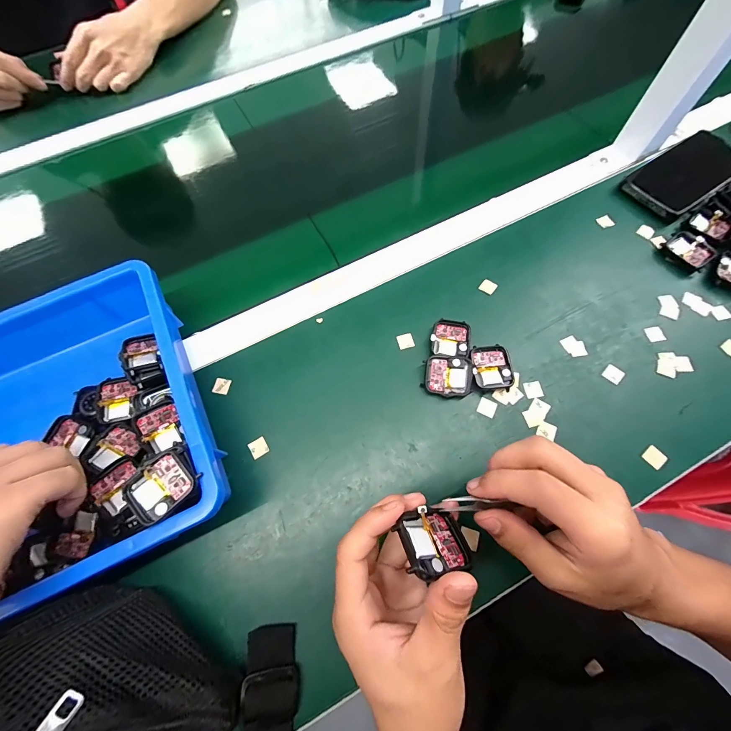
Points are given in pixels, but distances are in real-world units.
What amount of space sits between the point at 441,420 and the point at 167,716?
10.77 inches

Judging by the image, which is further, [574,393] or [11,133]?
[11,133]

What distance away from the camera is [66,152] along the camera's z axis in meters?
0.54

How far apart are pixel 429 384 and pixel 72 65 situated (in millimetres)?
729

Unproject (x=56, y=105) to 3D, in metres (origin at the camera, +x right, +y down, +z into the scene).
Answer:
(-0.507, -0.426, 0.531)

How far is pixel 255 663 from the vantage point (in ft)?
0.77

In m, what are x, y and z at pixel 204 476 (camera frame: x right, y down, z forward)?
(-0.116, 0.080, 0.233)

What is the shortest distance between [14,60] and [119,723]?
0.85m

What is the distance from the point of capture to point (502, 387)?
30.6 cm

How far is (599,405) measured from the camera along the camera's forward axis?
30.6 cm

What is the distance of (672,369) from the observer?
1.029 feet

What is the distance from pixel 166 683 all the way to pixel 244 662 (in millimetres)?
52

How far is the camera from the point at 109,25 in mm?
498

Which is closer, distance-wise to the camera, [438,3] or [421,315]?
[421,315]

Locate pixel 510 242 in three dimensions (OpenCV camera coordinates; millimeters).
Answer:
(166, -140, 370)

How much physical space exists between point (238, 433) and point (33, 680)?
7.17 inches

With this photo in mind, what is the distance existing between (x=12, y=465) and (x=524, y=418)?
1.271 ft

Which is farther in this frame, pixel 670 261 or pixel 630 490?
pixel 670 261

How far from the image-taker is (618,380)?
309mm

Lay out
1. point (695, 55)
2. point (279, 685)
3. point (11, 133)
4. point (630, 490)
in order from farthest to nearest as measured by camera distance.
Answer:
point (11, 133)
point (695, 55)
point (630, 490)
point (279, 685)

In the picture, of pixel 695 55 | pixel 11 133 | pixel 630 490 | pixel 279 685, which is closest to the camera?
pixel 279 685

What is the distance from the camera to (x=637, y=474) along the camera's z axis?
0.28 m

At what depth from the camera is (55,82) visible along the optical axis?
0.53 metres
